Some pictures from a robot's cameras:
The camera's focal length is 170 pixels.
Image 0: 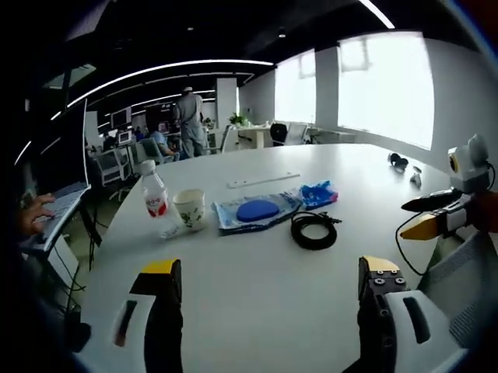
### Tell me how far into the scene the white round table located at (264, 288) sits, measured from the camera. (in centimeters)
23

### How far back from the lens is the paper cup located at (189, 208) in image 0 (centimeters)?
32

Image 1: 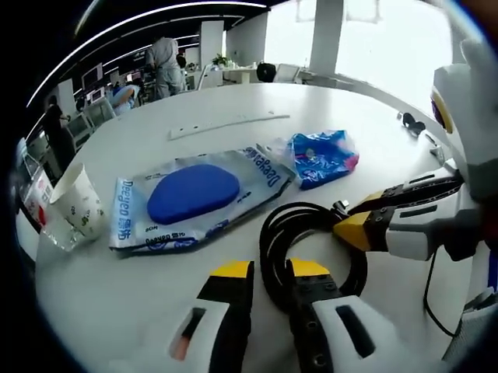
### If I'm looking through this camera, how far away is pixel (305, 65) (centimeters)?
247

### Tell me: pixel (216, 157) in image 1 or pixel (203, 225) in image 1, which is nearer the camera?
pixel (203, 225) in image 1

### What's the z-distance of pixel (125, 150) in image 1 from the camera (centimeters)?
26

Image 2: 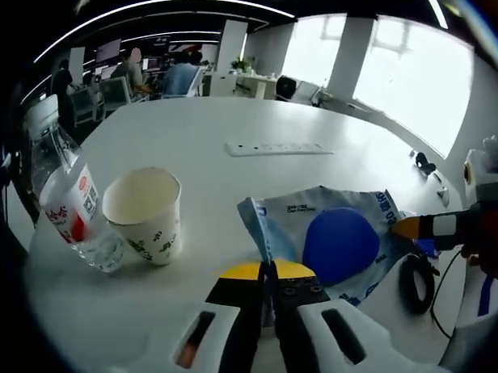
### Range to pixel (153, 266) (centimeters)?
15

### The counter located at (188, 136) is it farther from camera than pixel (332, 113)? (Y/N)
N

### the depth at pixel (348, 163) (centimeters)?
40

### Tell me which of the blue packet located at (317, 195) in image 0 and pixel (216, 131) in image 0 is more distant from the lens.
pixel (216, 131) in image 0

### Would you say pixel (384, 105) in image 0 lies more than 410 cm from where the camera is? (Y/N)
N

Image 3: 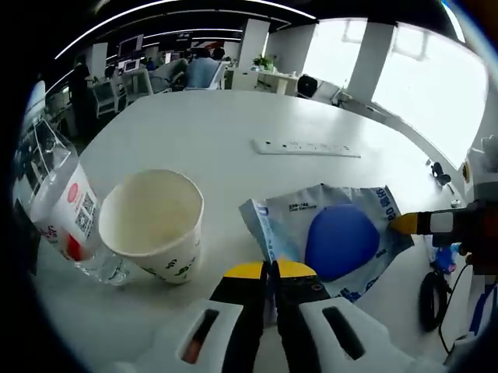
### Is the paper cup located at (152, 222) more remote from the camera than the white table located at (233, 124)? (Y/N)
N

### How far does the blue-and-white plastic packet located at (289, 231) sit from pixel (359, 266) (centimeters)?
9

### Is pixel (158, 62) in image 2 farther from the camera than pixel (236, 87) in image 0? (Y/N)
N

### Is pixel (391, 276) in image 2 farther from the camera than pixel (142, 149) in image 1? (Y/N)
N

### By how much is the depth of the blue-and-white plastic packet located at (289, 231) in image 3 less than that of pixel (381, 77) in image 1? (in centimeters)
129

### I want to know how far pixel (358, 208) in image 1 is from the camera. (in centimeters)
14

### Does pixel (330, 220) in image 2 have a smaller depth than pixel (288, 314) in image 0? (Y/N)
Y

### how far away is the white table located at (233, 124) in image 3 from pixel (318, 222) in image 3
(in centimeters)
31

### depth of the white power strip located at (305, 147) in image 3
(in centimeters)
34

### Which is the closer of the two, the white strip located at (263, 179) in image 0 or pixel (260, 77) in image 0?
white strip located at (263, 179) in image 0

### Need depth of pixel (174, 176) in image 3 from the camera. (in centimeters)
10

